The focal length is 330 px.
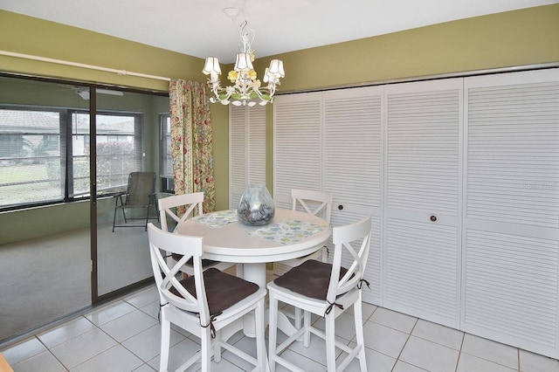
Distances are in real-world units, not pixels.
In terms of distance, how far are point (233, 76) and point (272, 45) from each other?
4.24 ft

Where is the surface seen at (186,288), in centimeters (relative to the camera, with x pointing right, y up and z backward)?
(-57, -63, -201)

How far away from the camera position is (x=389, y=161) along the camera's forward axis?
2.84 meters

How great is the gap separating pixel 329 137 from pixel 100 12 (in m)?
2.10

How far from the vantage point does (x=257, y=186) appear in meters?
2.43

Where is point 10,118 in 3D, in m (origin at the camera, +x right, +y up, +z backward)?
(-2.48, 0.62, -3.01)

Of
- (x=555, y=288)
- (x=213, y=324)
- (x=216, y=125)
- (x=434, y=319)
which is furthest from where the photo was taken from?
(x=216, y=125)

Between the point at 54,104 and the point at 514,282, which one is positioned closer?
the point at 514,282

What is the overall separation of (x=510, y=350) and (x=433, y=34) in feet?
8.00

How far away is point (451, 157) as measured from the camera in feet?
8.38

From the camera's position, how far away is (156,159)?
3.40 meters

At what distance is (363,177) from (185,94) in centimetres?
196

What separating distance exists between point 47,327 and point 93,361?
0.71 meters

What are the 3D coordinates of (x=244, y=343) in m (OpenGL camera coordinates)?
(-0.25, -1.16, -2.41)

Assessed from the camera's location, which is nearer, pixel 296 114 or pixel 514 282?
pixel 514 282

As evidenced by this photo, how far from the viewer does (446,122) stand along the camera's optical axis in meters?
2.56

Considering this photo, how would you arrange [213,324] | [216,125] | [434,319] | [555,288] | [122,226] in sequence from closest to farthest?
[213,324], [555,288], [434,319], [122,226], [216,125]

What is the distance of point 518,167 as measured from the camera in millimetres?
2316

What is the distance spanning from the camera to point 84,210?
3.32 metres

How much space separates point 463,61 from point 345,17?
963 millimetres

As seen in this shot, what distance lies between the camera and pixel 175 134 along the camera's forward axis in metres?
3.29

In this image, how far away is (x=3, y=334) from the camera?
247 cm
